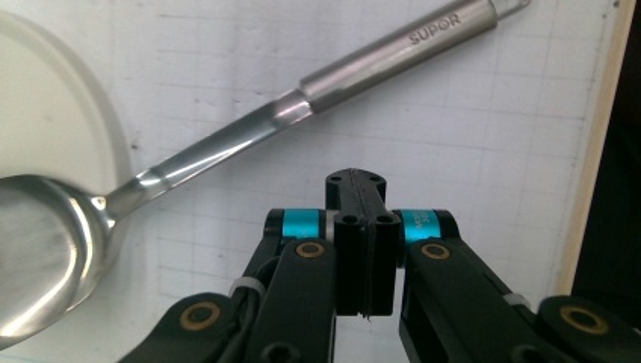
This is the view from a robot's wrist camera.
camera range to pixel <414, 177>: 18.6 cm.
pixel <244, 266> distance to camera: 21.0 cm.
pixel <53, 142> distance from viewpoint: 20.4 cm.
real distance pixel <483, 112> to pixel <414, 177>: 4.9 cm.
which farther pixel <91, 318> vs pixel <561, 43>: Pixel <91, 318>.
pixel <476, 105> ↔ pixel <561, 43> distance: 4.9 cm.
